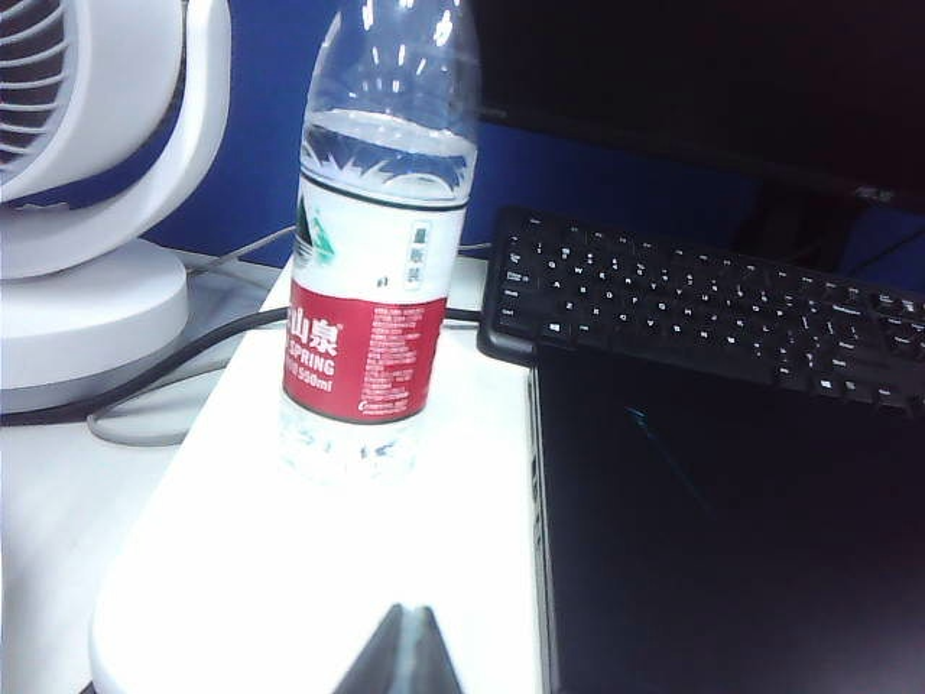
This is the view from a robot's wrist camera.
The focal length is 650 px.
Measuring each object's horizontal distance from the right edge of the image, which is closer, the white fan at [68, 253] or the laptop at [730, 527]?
the laptop
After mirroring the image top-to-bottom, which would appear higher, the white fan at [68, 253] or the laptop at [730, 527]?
the laptop
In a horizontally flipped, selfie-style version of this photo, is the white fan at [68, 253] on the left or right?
right
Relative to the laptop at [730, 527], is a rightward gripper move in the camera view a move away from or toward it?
toward
